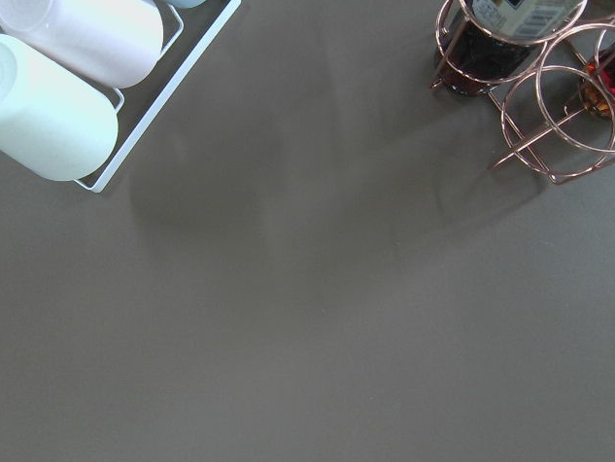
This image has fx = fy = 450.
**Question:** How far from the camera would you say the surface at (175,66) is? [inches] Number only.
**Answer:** 16.6

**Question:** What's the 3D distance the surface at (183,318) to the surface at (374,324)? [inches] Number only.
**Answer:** 6.5

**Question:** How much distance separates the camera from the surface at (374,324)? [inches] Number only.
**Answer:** 15.2

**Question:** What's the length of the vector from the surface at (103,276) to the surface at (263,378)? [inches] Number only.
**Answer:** 6.6

